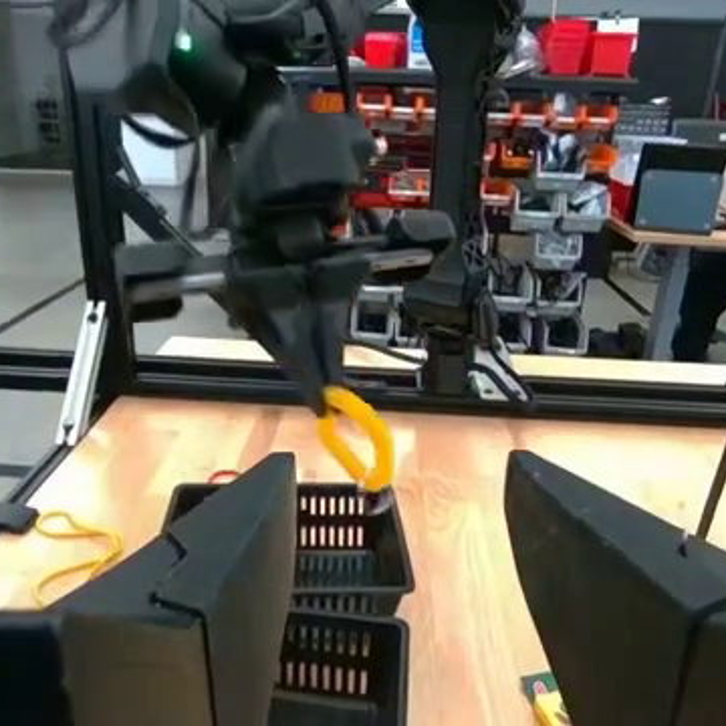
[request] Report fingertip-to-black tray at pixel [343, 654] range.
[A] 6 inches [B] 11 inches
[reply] [B]
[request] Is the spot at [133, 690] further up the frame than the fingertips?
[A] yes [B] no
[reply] [B]
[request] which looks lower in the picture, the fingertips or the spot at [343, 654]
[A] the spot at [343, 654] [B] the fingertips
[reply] [A]
